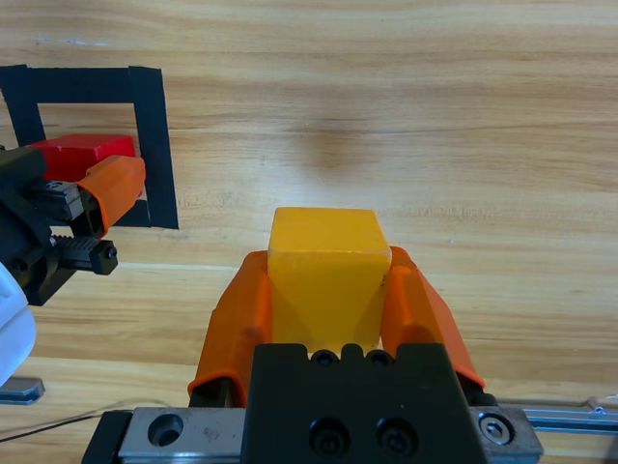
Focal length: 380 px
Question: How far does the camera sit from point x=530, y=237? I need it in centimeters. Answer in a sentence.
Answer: Point x=530, y=237 sits 25.3 cm from the camera.

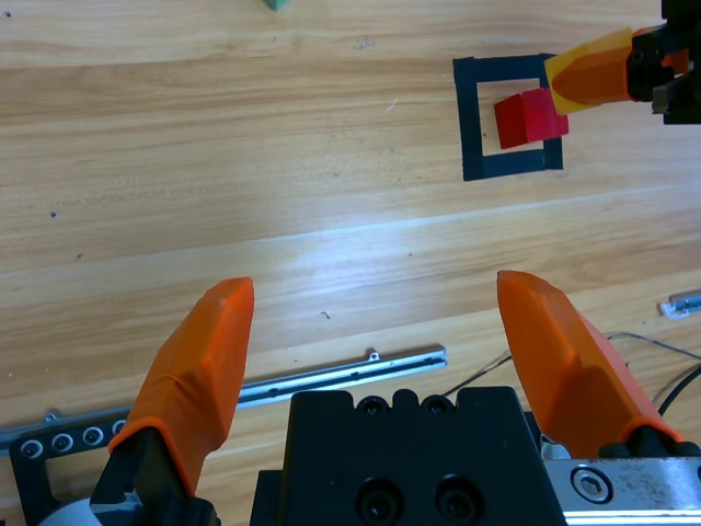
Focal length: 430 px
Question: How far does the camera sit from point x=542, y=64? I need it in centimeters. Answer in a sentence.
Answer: Point x=542, y=64 sits 38.2 cm from the camera.

